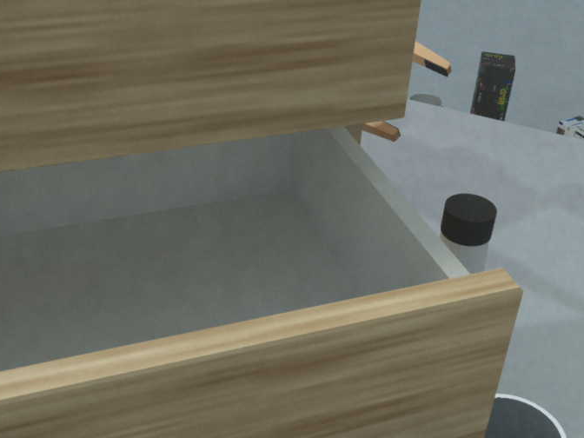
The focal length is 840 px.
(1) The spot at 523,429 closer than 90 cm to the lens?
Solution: yes
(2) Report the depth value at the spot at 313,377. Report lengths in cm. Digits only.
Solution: 24.4
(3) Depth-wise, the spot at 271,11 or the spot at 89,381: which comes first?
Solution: spot at 89,381
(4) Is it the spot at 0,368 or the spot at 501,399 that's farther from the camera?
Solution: spot at 501,399
